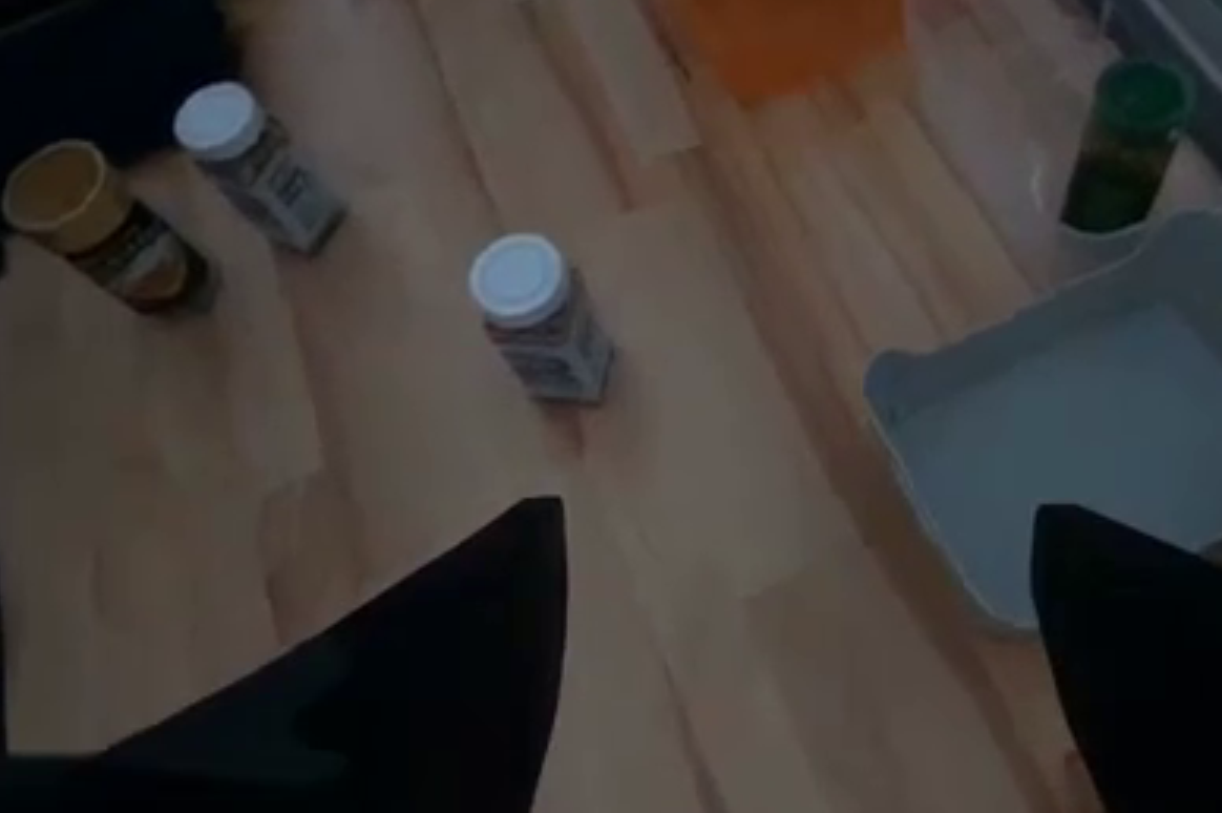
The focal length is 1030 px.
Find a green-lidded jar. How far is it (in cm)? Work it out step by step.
Pixel: (1141, 105)
Edge pixels: (1085, 138), (1170, 161)
Span in the image = √((1170 - 1085)² + (161 - 138)²) = 88 px
Real span ≈ 4.1 cm
Depth = focal length · real span / span in the image = 1030 · 4.1 / 88 = 48.0 cm
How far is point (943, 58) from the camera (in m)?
0.64
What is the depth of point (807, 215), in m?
0.60
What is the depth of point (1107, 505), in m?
0.50
